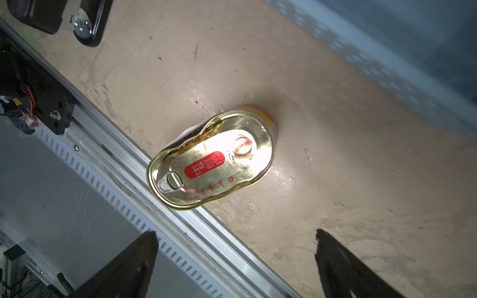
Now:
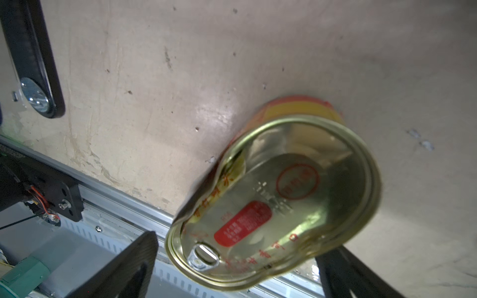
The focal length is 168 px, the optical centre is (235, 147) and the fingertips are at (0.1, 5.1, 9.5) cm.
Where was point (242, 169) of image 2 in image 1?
[217, 131]
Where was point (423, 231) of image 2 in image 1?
[299, 210]
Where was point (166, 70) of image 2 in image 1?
[191, 57]
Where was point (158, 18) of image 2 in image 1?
[200, 27]
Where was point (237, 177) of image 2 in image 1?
[213, 135]
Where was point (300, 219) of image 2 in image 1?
[237, 167]
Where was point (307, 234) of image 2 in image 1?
[238, 179]
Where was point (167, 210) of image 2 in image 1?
[147, 151]
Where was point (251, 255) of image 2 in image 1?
[202, 187]
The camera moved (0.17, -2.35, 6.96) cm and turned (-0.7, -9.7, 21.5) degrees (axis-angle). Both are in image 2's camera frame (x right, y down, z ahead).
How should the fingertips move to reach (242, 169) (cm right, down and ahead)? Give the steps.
Same point in image 1: (217, 131)
Lens distortion: small, but non-square pixels can throw off triangulation
Depth ≈ 7.8 cm
Right of the camera = (x - centre x) × depth / focal length = (242 - 235) × 7.8 / 168 = 0.3 cm
Down from the camera = (y - centre y) × depth / focal length = (169 - 147) × 7.8 / 168 = 1.0 cm
From the fingertips = (right, down, depth) - fingertips = (0.3, 1.0, 7.8) - (0.1, 5.1, 9.5) = (0.2, -4.1, -1.7) cm
If I closed now, would that point be between the fingertips? no
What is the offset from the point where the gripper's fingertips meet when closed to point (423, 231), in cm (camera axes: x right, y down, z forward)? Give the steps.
Same point in image 1: (299, 210)
Lens distortion: small
Corrected for the turn = (299, 210) rotated by (0.7, 9.7, -21.5) degrees = (354, 178)
Parallax in x = 354 - 423 = -69 px
Pixels from centre = 354 - 235 = 119 px
Depth = (focal length × move right - pixels from centre × move ahead) / parallax = (168 × 0.17 - 119 × 6.96) / (-69) = (28.56 - 828.24) / (-69) = -799.68 / (-69) = 11.6 cm
Right of the camera ≈ 13.0 cm
Down from the camera ≈ 5.5 cm
From the fingertips = (right, down, depth) - fingertips = (13.0, 5.5, 11.6) - (0.1, 5.1, 9.5) = (12.9, 0.4, 2.1) cm
If I closed now, would that point be between the fingertips? no
